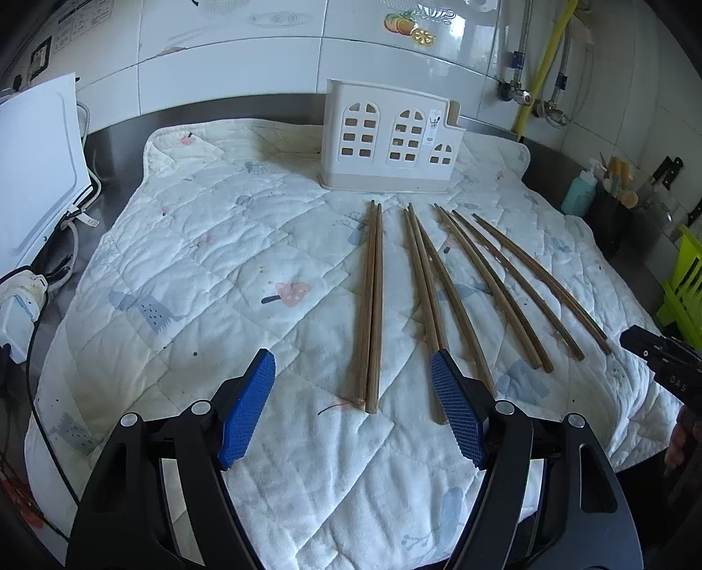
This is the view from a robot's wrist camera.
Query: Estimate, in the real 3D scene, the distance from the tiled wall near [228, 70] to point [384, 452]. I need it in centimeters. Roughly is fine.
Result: 53cm or so.
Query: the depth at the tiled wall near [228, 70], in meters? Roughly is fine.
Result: The camera is 0.31m from the tiled wall near [228, 70].
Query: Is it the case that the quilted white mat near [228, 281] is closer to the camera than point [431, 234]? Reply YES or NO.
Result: YES
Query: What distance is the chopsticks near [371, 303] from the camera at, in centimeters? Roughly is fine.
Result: 20cm from the camera.
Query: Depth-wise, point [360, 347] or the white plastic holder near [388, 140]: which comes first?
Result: Point [360, 347] is the nearer one.
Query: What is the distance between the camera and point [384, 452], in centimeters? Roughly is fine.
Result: I'd say 12cm.
